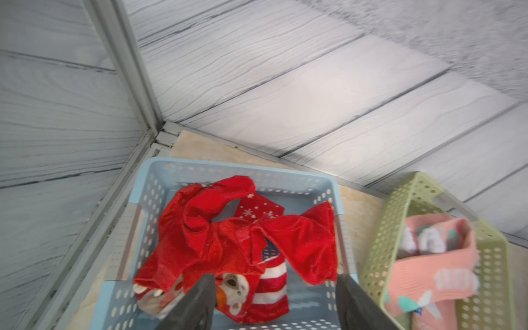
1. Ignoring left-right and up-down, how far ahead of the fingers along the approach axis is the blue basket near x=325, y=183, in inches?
8.6
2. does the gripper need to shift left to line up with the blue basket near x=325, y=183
No.
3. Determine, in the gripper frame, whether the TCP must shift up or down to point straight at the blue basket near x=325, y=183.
down
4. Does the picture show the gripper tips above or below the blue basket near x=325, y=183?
Below.
